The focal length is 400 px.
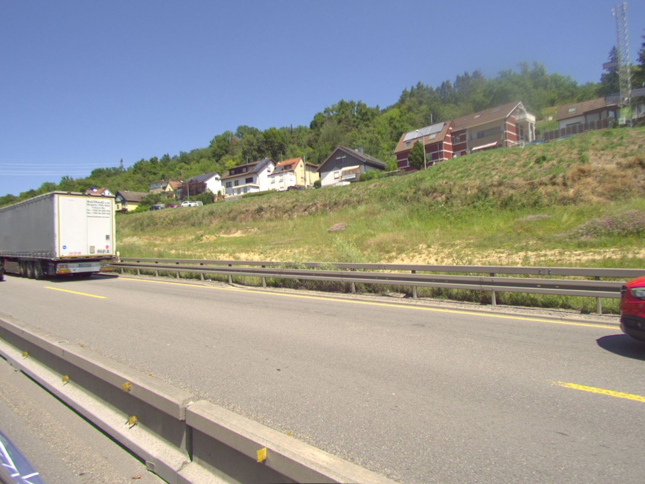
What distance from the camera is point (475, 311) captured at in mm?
8565

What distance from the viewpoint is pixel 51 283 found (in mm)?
18057

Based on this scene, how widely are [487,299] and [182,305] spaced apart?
7.50 m

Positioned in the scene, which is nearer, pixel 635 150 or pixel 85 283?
pixel 85 283

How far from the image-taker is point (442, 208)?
31.2 metres

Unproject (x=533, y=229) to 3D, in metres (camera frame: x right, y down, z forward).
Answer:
(10.63, -0.61, 20.44)

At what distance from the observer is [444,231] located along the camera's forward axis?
84.9ft

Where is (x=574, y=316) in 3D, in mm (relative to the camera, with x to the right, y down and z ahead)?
(4618, 1319, 7443)

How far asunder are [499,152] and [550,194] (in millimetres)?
10483

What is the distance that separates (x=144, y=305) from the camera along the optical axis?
10.5 meters

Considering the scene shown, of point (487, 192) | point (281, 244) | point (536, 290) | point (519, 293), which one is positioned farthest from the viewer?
point (281, 244)

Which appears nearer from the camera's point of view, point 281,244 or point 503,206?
point 503,206

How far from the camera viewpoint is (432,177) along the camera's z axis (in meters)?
38.6

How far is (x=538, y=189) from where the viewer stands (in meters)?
27.7

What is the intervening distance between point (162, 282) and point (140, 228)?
222ft

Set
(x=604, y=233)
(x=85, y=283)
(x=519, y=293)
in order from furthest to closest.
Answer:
(x=85, y=283), (x=604, y=233), (x=519, y=293)

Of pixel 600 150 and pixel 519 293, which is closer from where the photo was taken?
pixel 519 293

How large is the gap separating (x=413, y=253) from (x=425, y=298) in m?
10.4

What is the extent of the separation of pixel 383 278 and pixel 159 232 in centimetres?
7015

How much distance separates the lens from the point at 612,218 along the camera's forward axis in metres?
16.9

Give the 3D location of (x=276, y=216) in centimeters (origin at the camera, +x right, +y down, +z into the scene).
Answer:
(-695, -374, 6025)

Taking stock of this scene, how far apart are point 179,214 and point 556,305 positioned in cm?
7558

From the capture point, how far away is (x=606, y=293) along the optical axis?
24.9ft
